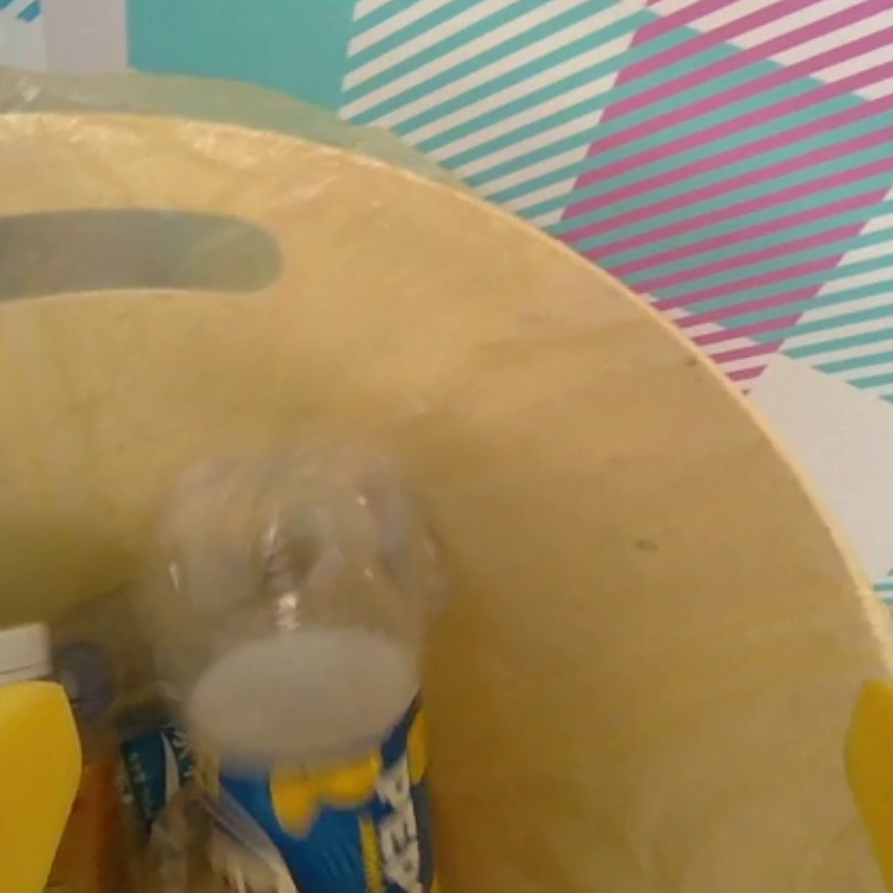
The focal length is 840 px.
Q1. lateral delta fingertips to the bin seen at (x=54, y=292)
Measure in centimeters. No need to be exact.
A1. 11 centimeters to the left

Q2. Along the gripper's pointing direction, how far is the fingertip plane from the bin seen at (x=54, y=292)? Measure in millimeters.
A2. about 151 millimeters

